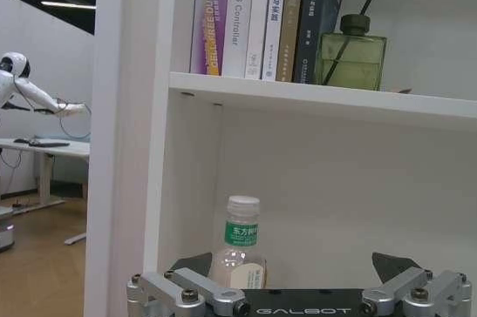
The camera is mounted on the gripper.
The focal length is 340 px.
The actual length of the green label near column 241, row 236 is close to 4.0 centimetres.
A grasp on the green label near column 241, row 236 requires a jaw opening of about 2.7 centimetres.
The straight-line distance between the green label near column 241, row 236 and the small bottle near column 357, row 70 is 27.4 centimetres.
